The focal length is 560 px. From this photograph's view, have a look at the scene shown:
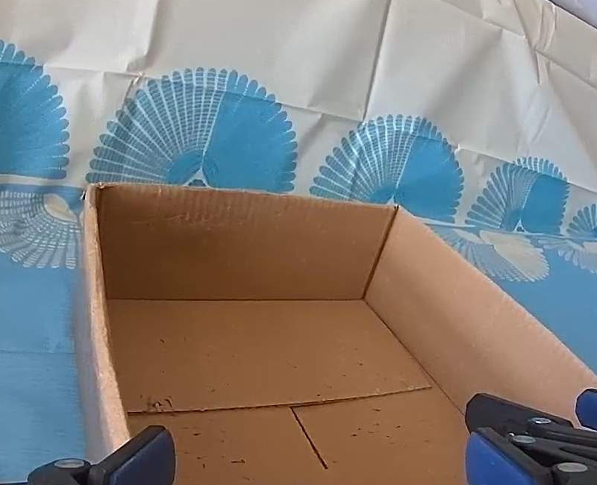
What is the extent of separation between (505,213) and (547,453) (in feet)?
2.839

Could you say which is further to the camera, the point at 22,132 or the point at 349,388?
the point at 22,132

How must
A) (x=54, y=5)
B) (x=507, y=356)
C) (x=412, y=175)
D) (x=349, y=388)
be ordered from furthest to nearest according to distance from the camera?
(x=412, y=175), (x=54, y=5), (x=349, y=388), (x=507, y=356)

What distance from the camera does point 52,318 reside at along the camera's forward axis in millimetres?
434

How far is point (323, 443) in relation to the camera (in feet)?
1.167

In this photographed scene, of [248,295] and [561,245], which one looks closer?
[248,295]

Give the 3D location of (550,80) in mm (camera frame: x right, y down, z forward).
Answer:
(444, -299, 893)

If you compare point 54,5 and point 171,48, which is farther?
point 171,48

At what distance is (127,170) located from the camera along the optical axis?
2.067 ft

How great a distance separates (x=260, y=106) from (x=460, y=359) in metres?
0.416

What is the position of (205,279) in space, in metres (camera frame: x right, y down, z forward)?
(-0.078, 0.030, 0.461)

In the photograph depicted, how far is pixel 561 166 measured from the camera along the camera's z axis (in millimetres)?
957

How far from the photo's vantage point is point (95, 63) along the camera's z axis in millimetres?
581

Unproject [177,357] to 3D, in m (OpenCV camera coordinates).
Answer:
(-0.090, 0.083, 0.396)

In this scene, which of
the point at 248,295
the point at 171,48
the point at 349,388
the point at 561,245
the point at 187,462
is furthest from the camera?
the point at 561,245

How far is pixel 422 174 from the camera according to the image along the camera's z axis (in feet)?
2.719

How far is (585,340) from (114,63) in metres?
0.672

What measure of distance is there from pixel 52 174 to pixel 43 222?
0.059 metres

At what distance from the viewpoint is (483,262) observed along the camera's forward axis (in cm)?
77.4

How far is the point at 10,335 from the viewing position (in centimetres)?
40.0

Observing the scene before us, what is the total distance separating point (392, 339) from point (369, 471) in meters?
0.162

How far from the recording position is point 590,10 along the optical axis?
3.080 feet

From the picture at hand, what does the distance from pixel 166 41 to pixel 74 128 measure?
5.76 inches
